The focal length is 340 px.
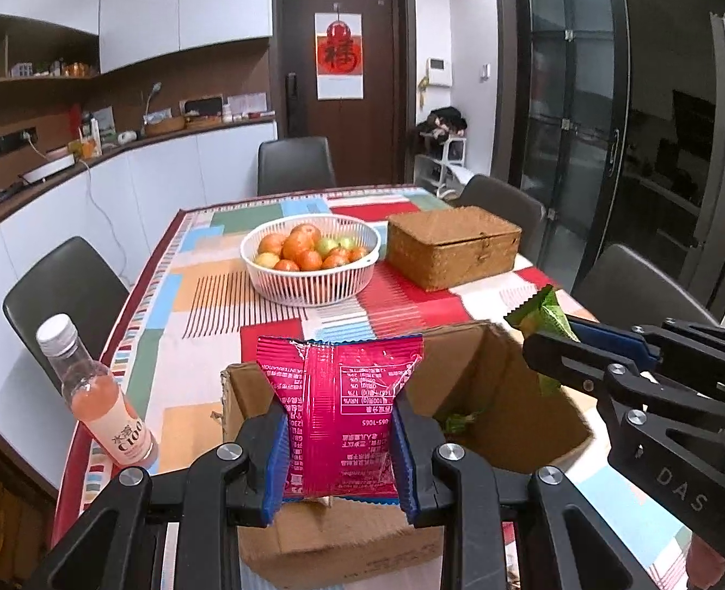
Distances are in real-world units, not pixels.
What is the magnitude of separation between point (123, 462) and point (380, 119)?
8.173 ft

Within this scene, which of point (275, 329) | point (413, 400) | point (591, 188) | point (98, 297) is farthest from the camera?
point (591, 188)

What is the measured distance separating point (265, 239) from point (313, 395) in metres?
0.584

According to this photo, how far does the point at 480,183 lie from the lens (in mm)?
955

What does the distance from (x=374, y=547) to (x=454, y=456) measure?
10.8 centimetres

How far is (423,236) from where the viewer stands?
1.860 feet

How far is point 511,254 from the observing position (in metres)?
0.649

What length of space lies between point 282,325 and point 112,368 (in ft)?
0.923

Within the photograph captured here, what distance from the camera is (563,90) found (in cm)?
123.4

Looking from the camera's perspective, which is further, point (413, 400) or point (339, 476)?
point (413, 400)

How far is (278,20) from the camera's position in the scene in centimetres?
155.7

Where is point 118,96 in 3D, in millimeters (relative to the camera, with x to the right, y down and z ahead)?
(-1500, -1276, 1408)

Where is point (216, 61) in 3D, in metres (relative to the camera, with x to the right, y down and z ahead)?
(-0.855, -1.442, 1.538)

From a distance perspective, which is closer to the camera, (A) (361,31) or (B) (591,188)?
(B) (591,188)

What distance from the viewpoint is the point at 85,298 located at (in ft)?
2.037

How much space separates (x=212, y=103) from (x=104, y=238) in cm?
105.6

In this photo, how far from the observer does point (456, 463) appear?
0.072 metres

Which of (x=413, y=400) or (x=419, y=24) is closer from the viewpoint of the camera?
(x=413, y=400)

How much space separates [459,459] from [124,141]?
84.41 inches

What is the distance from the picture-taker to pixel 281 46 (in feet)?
5.720

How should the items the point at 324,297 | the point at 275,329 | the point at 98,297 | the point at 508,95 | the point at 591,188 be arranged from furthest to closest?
1. the point at 508,95
2. the point at 591,188
3. the point at 98,297
4. the point at 324,297
5. the point at 275,329

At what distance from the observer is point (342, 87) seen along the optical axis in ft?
6.663

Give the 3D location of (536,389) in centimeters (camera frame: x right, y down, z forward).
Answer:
(14.0, 7.3, 23.4)
